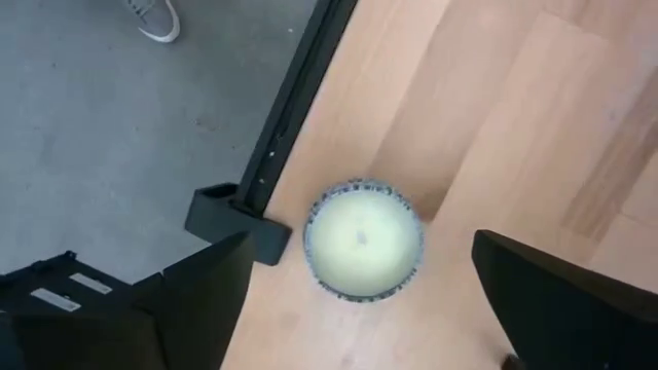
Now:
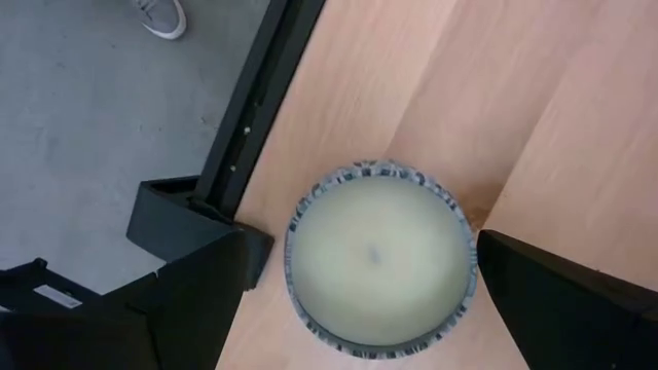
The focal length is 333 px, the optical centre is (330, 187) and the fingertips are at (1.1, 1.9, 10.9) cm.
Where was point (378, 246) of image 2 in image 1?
[365, 234]
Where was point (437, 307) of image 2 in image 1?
[400, 270]
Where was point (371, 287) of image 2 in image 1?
[360, 259]
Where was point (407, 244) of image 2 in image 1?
[382, 231]
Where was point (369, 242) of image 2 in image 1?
[359, 231]
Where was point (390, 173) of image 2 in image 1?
[370, 188]
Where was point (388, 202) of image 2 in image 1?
[369, 206]
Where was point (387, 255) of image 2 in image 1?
[370, 239]
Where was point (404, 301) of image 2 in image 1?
[380, 267]
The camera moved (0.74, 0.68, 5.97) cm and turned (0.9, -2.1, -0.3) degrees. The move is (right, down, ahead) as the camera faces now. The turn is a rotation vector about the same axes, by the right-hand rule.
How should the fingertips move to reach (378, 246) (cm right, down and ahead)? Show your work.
Match in image 1: (365, 234)
Lens distortion: small
Corrected for the turn = (365, 234) rotated by (-0.9, 2.1, 0.3) degrees = (377, 240)
Shift in y = 240 - 246 = -6 px, too small to triangulate
Depth by eye ≈ 10.4 cm
Right of the camera = (x - centre x) * depth / focal length = (378 - 330) * 10.4 / 333 = 1.5 cm
Down from the camera = (y - centre y) * depth / focal length = (246 - 187) * 10.4 / 333 = 1.8 cm
Offset = (right, down, depth) - fingertips = (1.5, 1.8, 10.4) - (1.1, 1.9, 10.9) = (0.4, -0.1, -0.5) cm
Between the fingers? yes
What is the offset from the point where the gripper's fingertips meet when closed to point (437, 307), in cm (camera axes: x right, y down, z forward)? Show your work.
Match in image 1: (400, 270)
Lens distortion: small
Corrected for the turn = (400, 270) rotated by (-0.9, 2.1, 0.3) degrees = (413, 277)
Shift in y = 277 - 307 = -30 px
Pixels from centre = 277 - 187 = 90 px
Depth = (focal length * move down - pixels from centre * move ahead) / shift = (333 * 0.68 - 90 * 5.97) / (-30) = (226.44 - 537.3) / (-30) = -310.86 / (-30) = 10.4 cm
Right of the camera = (x - centre x) * depth / focal length = (437 - 330) * 10.4 / 333 = 3.3 cm
Down from the camera = (y - centre y) * depth / focal length = (307 - 187) * 10.4 / 333 = 3.7 cm
Offset = (right, down, depth) - fingertips = (3.3, 3.7, 10.4) - (1.1, 1.9, 10.9) = (2.2, 1.8, -0.5) cm
Between the fingers? maybe
